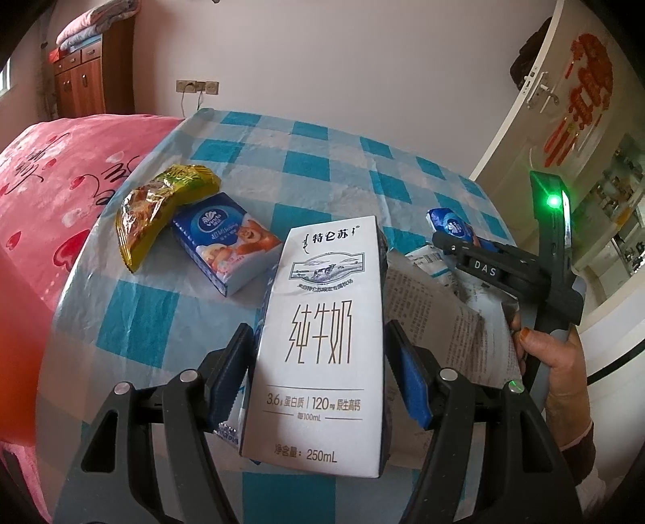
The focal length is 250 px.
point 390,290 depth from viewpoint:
15.8 centimetres
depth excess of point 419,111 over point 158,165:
89.3 centimetres
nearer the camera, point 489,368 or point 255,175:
point 489,368
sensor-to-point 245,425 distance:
8.1 centimetres
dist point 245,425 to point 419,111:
149.5 centimetres
